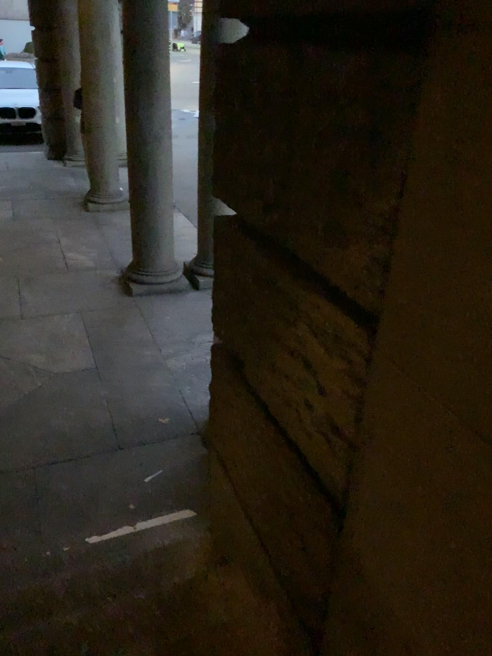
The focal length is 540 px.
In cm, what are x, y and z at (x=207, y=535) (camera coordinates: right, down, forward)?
(-16, 92, 233)

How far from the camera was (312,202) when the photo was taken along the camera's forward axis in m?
1.20

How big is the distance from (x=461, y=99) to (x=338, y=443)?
769 millimetres

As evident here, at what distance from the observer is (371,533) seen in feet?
3.49

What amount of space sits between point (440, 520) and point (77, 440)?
2867 millimetres

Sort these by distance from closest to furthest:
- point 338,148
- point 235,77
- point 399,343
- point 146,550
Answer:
1. point 399,343
2. point 338,148
3. point 235,77
4. point 146,550

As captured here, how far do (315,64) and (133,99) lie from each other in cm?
407

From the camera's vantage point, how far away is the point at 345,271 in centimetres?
111

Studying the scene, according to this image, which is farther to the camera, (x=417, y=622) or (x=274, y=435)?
(x=274, y=435)

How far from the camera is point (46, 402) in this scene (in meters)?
3.68

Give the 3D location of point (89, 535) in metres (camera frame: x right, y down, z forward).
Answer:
(-0.73, 1.02, 2.57)

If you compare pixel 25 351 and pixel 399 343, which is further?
pixel 25 351

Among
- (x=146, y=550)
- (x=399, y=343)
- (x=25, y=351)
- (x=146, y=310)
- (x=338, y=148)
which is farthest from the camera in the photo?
(x=146, y=310)

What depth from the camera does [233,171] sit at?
159cm

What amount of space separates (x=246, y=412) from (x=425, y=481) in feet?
3.06

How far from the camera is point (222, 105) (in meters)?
1.60

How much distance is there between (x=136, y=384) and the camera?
3.92 m

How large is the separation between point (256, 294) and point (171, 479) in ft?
5.93

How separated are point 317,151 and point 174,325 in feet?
12.1

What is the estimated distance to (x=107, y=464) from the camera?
10.4ft

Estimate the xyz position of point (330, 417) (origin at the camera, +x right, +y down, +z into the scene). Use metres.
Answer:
(0.20, 0.22, 1.25)

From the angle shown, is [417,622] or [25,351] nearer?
[417,622]

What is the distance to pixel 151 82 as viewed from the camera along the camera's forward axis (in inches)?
186
